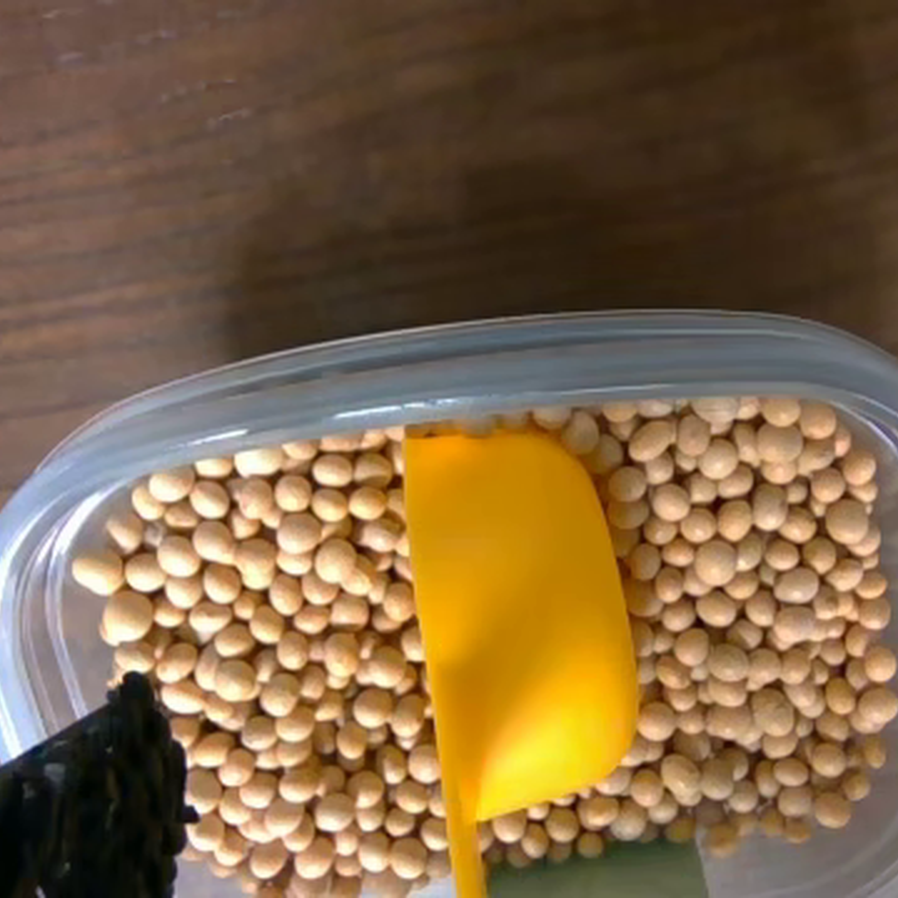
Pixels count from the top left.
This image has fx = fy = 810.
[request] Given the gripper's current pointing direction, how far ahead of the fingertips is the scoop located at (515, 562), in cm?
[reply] Approx. 3.9 cm.
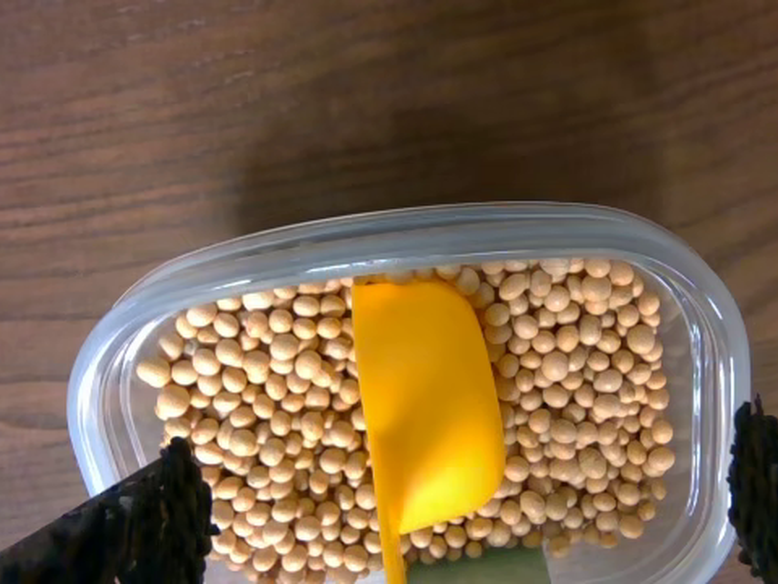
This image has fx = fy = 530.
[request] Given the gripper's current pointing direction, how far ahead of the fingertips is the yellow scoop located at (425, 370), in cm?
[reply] Approx. 3.5 cm.
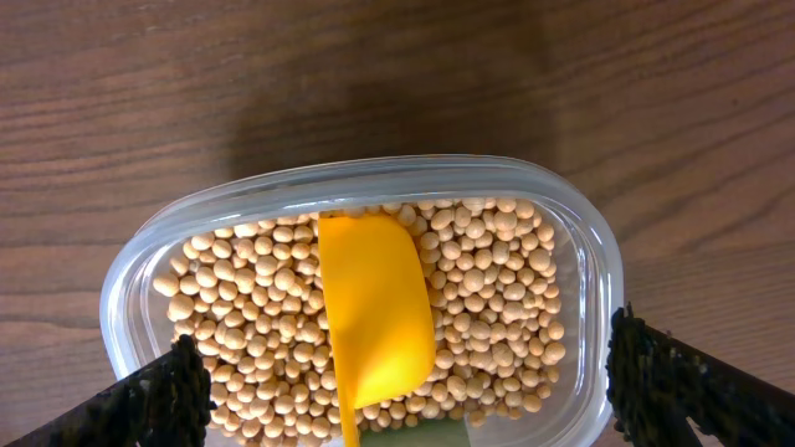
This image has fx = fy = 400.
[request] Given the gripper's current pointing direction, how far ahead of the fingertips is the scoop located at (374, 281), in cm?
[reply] Approx. 3.9 cm.
